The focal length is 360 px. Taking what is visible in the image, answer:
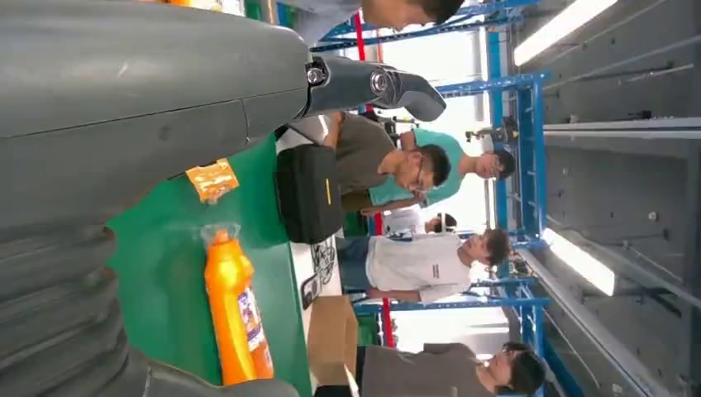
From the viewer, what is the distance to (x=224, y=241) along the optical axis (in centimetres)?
57.6

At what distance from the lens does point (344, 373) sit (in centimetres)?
106.9

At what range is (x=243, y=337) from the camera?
0.581 metres

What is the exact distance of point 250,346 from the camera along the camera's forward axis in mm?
597

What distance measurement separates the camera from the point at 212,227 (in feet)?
1.896

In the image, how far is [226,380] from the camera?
58.3cm

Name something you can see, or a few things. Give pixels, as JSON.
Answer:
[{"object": "bottle", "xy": [235, 314]}]
